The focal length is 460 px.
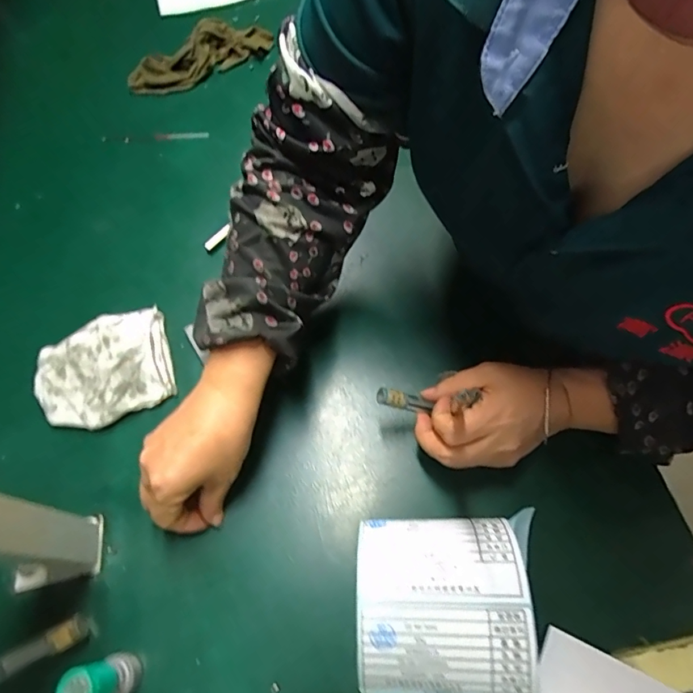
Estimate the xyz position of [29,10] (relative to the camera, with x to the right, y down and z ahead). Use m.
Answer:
(-0.516, -0.546, 0.741)

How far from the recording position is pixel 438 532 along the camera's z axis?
11.83 inches

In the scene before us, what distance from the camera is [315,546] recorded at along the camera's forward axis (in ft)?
1.129

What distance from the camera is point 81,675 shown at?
260mm

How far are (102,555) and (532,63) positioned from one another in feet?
1.333

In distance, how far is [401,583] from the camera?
275 mm

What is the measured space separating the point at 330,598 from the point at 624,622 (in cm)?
20.1

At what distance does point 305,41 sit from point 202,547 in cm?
35.0

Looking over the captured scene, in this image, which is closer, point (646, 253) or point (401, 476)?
point (646, 253)

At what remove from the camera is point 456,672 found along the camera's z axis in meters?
0.259

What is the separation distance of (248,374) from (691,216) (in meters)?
0.249

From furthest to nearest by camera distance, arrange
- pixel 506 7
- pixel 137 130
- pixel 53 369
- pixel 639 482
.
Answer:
pixel 137 130
pixel 53 369
pixel 639 482
pixel 506 7

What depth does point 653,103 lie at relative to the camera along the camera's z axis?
0.177 m

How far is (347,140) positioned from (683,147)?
0.176 meters

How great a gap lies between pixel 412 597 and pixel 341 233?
247mm

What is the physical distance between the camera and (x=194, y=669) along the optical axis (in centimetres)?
30.7

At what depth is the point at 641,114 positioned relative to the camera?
18.3 cm

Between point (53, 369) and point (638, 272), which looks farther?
point (53, 369)

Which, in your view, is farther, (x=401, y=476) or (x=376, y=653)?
(x=401, y=476)

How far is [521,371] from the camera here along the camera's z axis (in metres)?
0.342

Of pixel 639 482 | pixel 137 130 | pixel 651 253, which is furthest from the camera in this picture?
pixel 137 130

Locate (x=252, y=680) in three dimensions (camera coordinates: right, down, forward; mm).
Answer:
(-62, 222, 303)

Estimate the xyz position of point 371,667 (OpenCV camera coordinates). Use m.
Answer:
(0.015, 0.186, 0.265)
